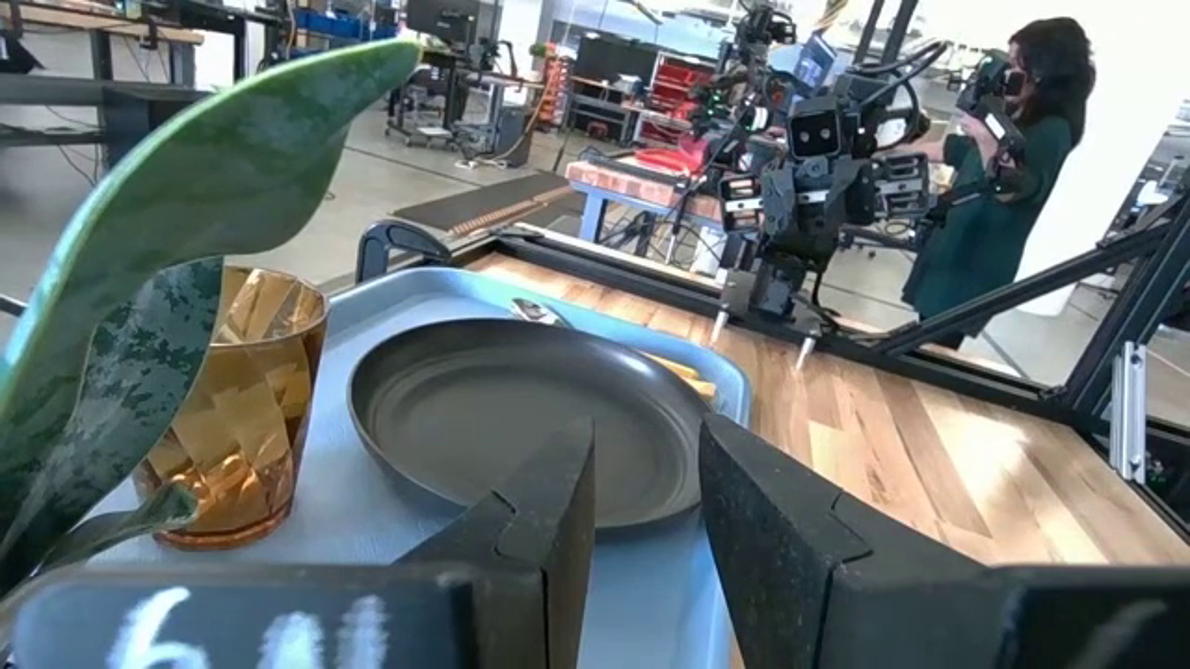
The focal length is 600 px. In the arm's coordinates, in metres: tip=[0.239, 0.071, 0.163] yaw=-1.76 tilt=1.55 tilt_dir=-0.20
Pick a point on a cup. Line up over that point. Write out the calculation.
Cup: at (229, 446)
Spot straight below the gripper: below the image
Offset right in the image ≈ -0.148 m
Offset up in the image ≈ 0.126 m
Image right, in the arm's axes = (cos(yaw), sin(yaw)) = (cos(-1.76), sin(-1.76)) = (-0.188, -0.982)
Image up, in the arm's axes = (-sin(yaw), cos(yaw)) = (0.982, -0.188)
Move = offset right * image right + offset up * image up = -0.148 * (-0.188, -0.982) + 0.126 * (0.982, -0.188) = (0.152, 0.122) m
Target = tip + move = (0.239, 0.071) + (0.152, 0.122) = (0.391, 0.193) m
Distance to move = sqrt(0.152^2 + 0.122^2) = 0.195 m
Already lined up (within 0.02 m)? 0.195 >= 0.02, so no
